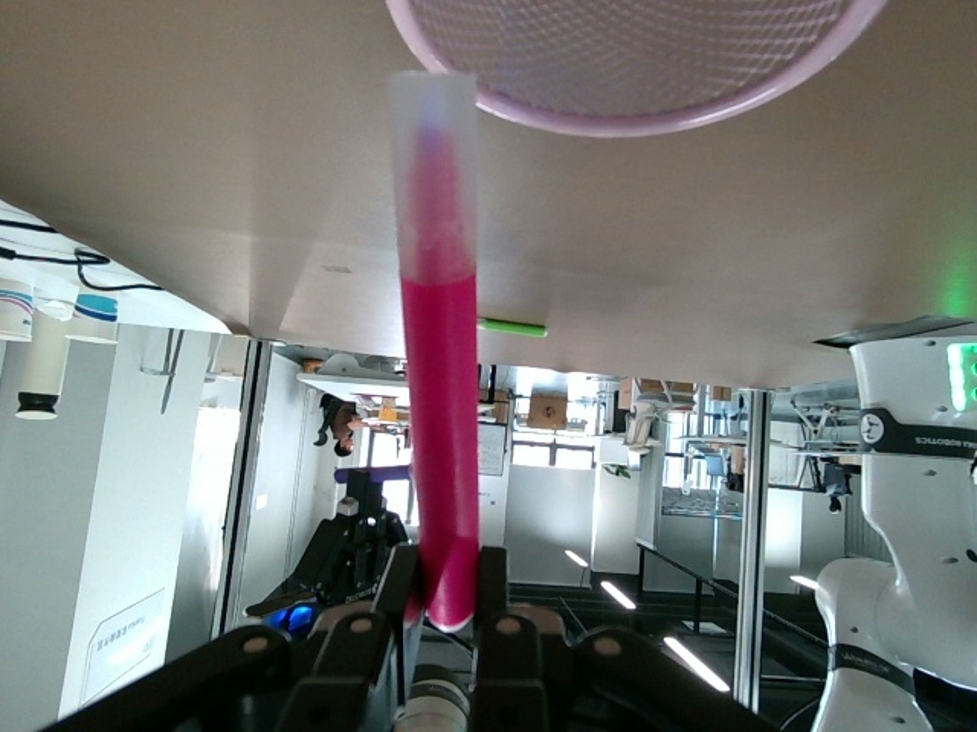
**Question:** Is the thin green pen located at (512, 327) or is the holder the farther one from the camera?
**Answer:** the thin green pen

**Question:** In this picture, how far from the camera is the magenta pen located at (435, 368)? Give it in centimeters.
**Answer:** 12.5 centimetres

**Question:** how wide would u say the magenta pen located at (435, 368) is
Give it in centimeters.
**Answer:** 1.5 centimetres

